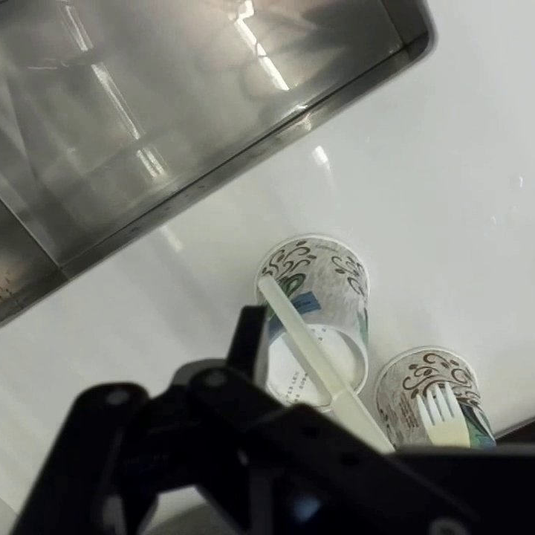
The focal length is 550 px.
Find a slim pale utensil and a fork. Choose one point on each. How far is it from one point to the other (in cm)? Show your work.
Slim pale utensil: at (346, 406), depth ≈ 31.8 cm
Fork: at (442, 414), depth ≈ 33.6 cm
Gap in the image plane ≈ 6.1 cm
Depth gap = 33.6 - 31.8 = 1.8 cm
Total distance = √(gap in the image plane² + depth gap²) = √(6.1² + 1.8²) = 6.4 cm
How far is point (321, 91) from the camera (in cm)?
52.8
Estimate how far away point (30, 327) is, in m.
0.430
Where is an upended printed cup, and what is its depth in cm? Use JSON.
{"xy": [426, 366], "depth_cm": 42.0}
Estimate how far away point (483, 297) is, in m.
0.425
